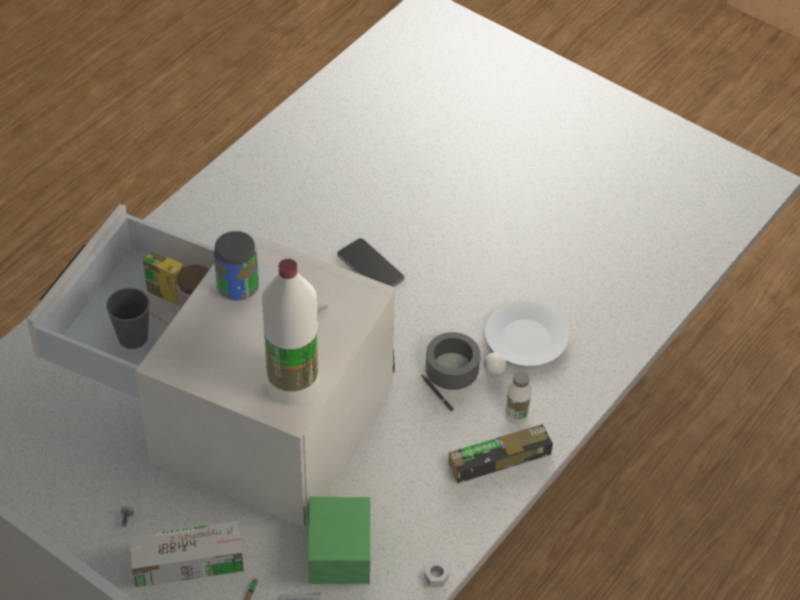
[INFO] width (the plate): 0.16 m
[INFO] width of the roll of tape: 0.10 m
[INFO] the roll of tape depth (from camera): 3.18 m
